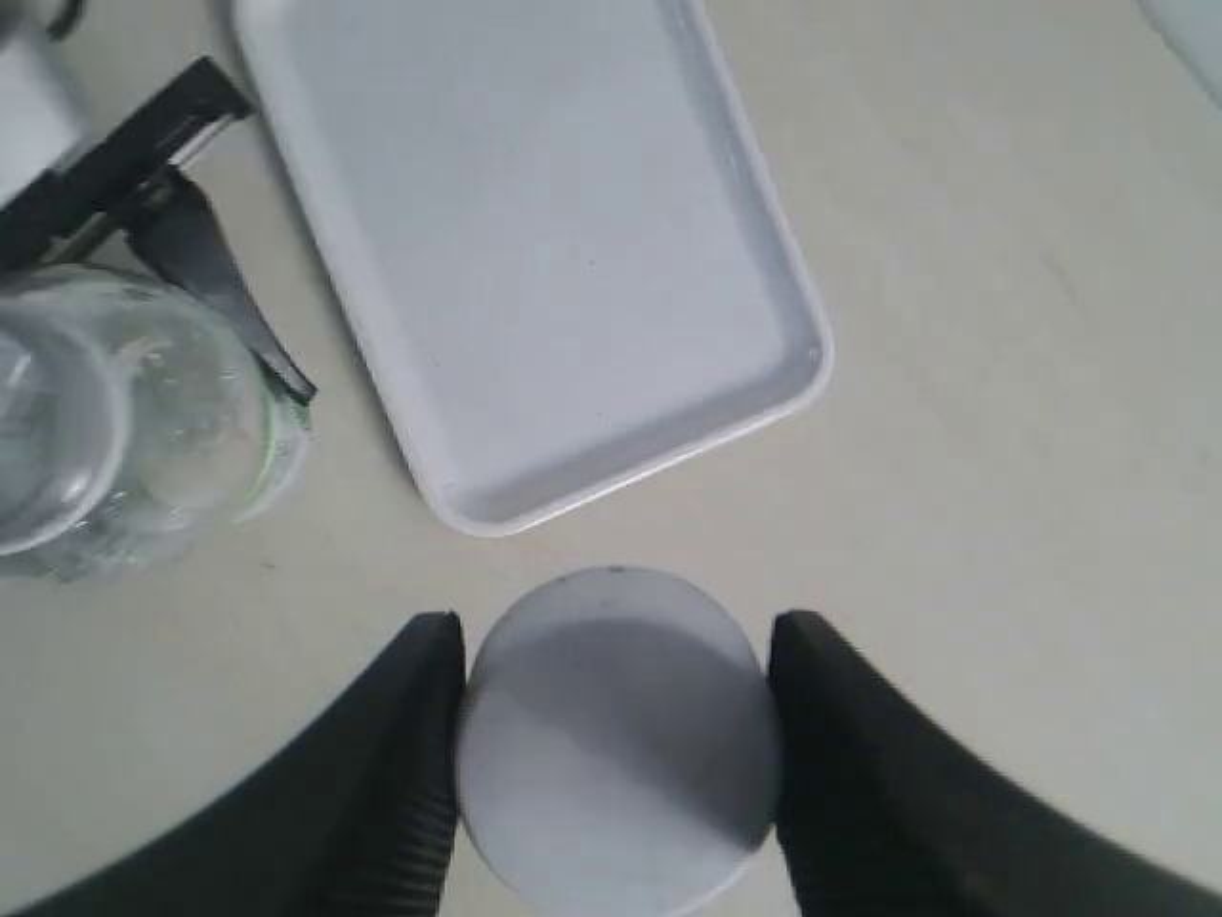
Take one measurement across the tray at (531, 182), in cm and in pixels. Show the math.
Actual size ≈ 19.4 cm
Edges: (334, 283), (744, 121)
Size in pixels = √((744 − 334)² + (283 − 121)²) = 441 px
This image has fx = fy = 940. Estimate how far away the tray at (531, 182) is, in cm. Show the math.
Depth = focal length × actual size / size in pixels = 940 × 19.4 / 441 = 41.4 cm
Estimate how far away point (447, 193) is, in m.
0.397
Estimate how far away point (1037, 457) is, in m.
0.449
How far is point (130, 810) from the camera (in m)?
0.353
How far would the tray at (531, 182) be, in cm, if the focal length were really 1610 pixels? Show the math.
Depth = focal length × actual size / size in pixels = 1610 × 19.4 / 441 = 70.8 cm
